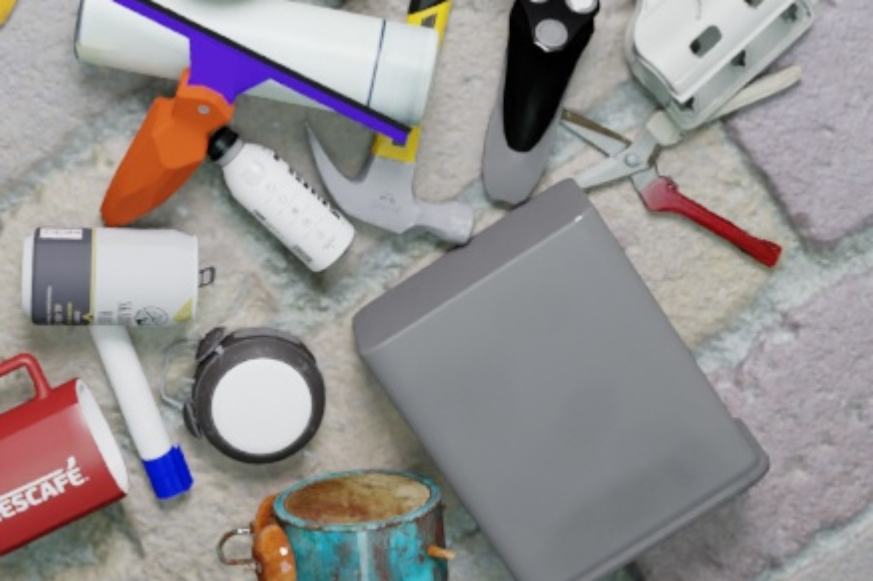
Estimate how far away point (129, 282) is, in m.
1.186
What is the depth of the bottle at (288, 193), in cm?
123.0
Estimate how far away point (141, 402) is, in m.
1.241
